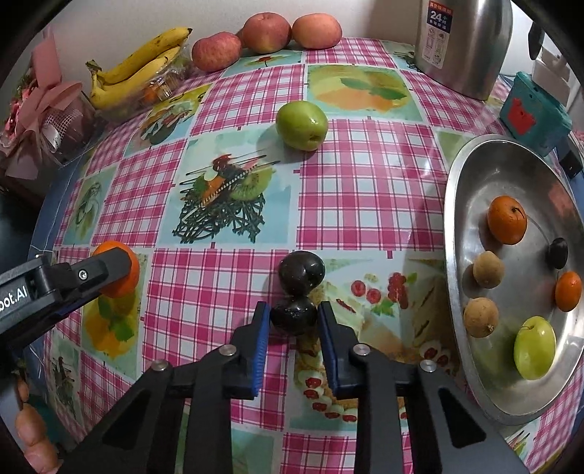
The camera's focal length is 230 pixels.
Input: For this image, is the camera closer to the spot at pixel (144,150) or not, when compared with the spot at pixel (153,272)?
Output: No.
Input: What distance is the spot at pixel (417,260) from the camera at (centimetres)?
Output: 13.0 centimetres.
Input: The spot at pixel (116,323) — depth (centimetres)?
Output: 15.5 centimetres.
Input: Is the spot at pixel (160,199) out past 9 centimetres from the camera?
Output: Yes.
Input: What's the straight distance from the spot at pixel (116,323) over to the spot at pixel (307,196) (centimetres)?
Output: 20.6 centimetres.
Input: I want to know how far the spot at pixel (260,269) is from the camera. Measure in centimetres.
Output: 14.7 centimetres.
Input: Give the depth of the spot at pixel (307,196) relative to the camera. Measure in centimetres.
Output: 15.7 centimetres.
